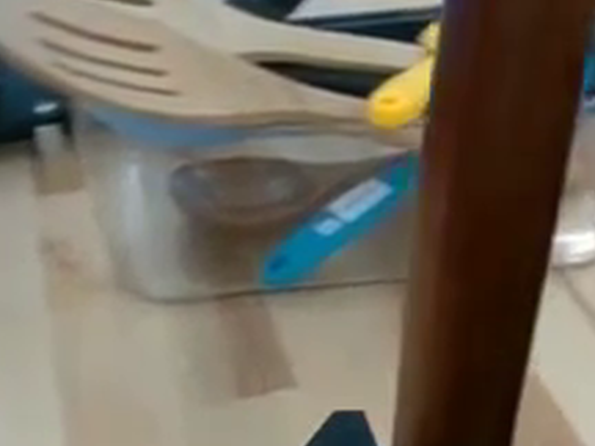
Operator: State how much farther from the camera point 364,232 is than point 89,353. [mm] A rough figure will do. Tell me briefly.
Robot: 57mm, approximately.
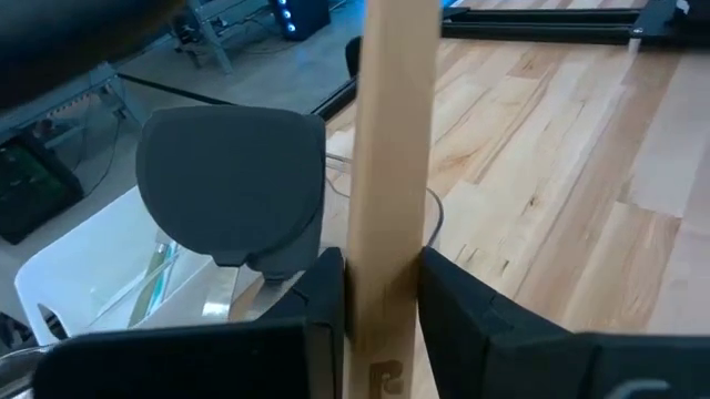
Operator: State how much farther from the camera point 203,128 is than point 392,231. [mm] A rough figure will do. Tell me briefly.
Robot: 149mm, approximately.
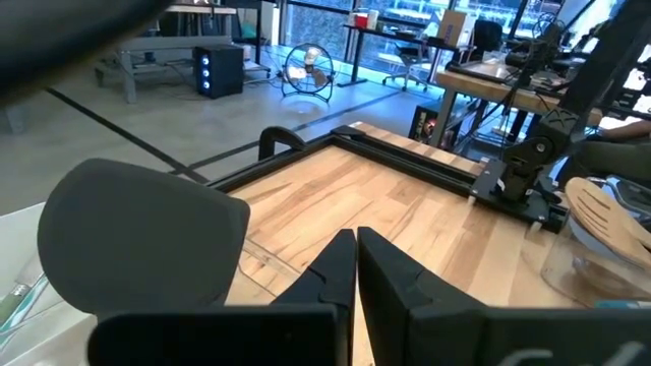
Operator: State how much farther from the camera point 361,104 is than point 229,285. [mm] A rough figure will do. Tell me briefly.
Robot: 3673mm, approximately.
